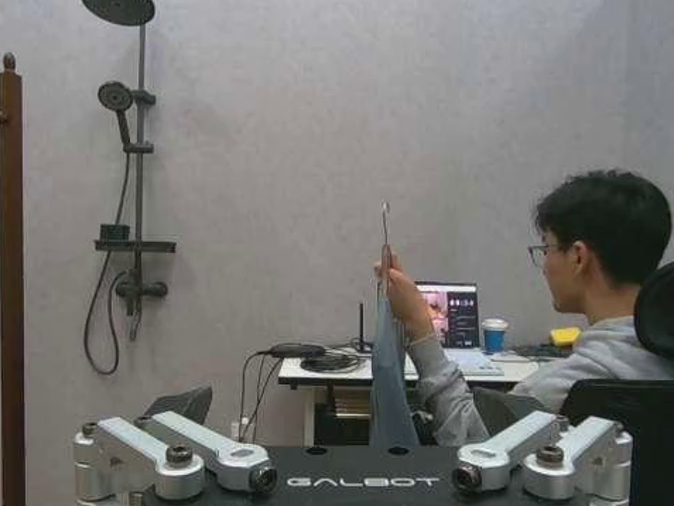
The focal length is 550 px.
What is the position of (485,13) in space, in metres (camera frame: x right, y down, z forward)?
(0.569, -0.919, 2.163)

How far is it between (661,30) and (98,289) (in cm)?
225.7

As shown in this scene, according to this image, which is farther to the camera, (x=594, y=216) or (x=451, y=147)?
(x=451, y=147)

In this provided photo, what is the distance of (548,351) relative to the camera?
204.7 centimetres

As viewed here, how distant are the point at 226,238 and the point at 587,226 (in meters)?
1.472

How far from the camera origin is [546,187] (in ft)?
7.011

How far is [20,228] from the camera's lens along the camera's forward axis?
131.4 centimetres

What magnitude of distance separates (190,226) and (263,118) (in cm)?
50.9

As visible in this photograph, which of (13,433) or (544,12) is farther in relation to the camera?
(544,12)

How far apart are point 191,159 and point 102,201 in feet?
1.270

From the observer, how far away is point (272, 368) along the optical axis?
2.136 meters

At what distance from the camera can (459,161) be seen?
216.5 centimetres

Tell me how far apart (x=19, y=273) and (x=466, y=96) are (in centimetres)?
166.4

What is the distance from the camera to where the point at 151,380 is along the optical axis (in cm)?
214.0

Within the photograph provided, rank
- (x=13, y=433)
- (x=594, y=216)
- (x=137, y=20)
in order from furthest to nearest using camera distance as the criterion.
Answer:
(x=137, y=20) > (x=13, y=433) > (x=594, y=216)

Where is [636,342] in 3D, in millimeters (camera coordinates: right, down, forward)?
(477, 143, 888)

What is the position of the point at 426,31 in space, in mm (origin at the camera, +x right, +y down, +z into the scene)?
(342, -850, 2158)

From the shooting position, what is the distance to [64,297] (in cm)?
213.0

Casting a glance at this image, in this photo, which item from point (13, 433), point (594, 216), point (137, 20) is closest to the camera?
point (594, 216)

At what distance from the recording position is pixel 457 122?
85.19 inches

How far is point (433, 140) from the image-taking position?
2.162 m

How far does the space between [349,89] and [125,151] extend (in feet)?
2.907

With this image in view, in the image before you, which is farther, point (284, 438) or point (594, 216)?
point (284, 438)
